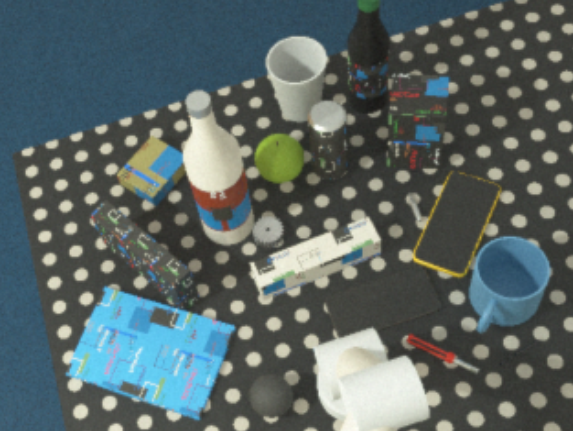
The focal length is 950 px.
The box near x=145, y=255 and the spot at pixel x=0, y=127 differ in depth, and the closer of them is the box near x=145, y=255.
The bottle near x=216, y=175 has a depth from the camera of 1.23 metres.
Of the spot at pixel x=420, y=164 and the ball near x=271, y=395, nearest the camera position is the ball near x=271, y=395.
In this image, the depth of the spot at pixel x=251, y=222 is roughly 1.39 metres.
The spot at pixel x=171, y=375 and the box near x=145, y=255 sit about 0.17 metres from each other.
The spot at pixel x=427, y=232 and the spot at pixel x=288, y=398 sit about 0.32 metres from each other.
